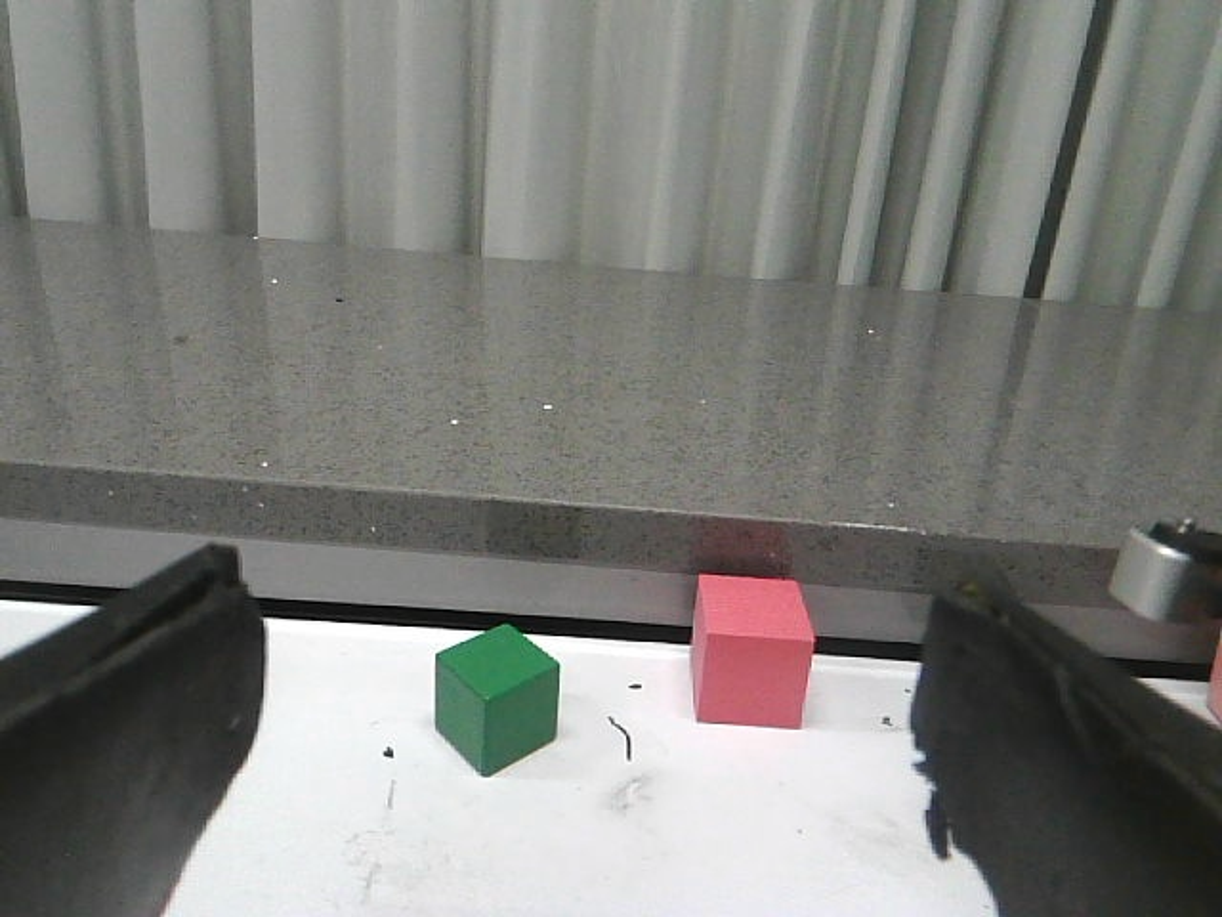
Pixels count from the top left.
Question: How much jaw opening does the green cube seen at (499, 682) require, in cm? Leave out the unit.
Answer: 7.5

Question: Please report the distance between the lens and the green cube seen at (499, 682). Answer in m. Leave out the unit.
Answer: 0.473

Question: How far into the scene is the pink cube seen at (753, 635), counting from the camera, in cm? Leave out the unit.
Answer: 50.6

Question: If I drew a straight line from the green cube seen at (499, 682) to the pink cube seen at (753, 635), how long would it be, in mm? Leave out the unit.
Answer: 138

